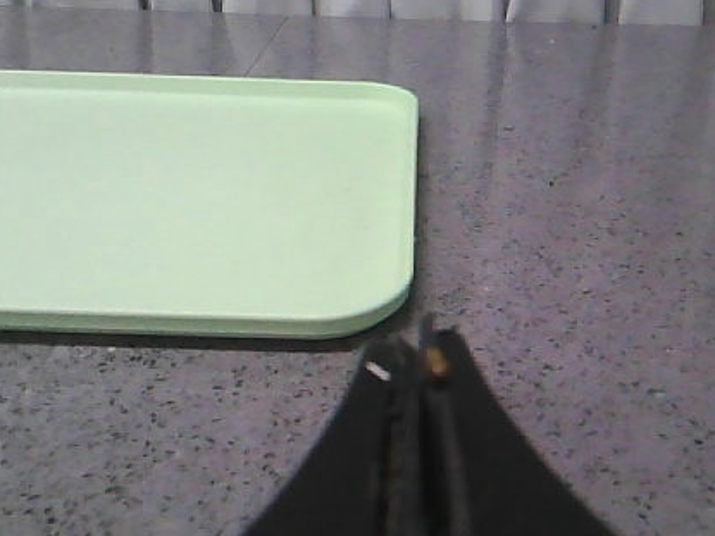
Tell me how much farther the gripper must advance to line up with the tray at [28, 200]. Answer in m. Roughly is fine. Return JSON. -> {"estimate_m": 0.26}
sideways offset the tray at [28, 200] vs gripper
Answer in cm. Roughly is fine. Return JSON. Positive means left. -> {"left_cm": 17}
